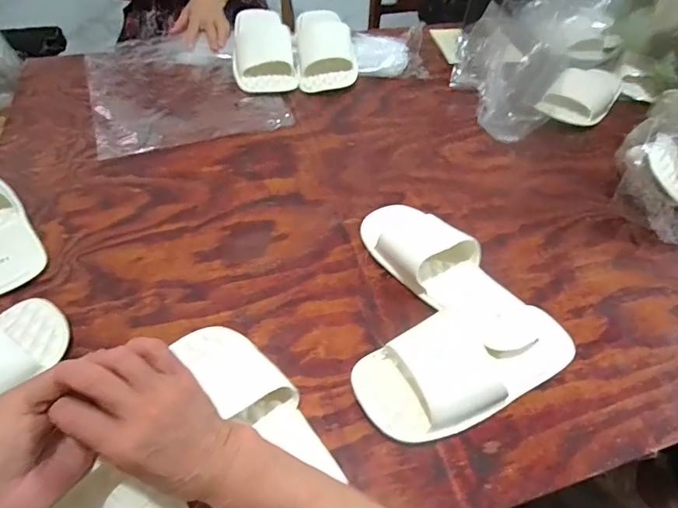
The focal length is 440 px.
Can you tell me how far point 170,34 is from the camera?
0.858m

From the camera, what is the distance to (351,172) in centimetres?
63.1

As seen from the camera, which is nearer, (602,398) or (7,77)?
(602,398)

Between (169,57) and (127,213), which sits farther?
(169,57)

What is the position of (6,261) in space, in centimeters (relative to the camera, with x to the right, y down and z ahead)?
(-37.2, 0.8, 48.8)

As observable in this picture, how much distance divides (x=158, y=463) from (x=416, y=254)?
0.313m

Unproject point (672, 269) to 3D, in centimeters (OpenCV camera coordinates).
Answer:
(41.6, 2.0, 54.3)

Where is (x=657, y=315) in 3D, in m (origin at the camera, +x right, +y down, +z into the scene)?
(0.363, 0.070, 0.497)

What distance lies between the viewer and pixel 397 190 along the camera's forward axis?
2.022ft

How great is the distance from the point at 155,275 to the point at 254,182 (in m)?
0.190

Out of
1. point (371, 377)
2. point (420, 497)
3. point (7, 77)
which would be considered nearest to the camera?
point (420, 497)

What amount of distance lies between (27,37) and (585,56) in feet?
3.720

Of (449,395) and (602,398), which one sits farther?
(602,398)

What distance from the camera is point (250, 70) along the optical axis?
2.530 feet

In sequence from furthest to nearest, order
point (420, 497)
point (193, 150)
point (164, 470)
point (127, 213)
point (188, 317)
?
point (193, 150)
point (127, 213)
point (188, 317)
point (420, 497)
point (164, 470)

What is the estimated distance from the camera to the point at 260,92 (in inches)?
30.43

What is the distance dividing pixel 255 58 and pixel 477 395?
0.699m

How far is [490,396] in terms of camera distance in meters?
0.388

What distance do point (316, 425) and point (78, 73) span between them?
0.774 metres

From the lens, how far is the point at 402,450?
1.285 feet

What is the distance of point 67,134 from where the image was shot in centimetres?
65.2

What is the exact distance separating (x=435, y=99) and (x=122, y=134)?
53.3 centimetres

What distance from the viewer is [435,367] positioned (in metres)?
0.401
